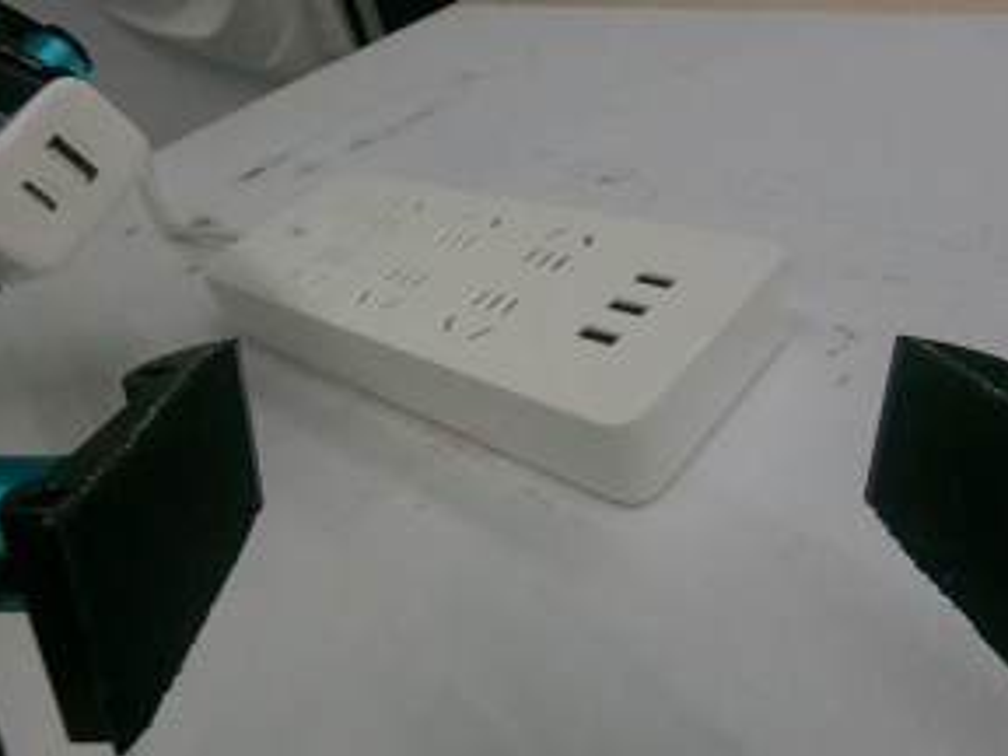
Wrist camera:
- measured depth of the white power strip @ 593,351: 8.1 in
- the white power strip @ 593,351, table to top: 1.2 in
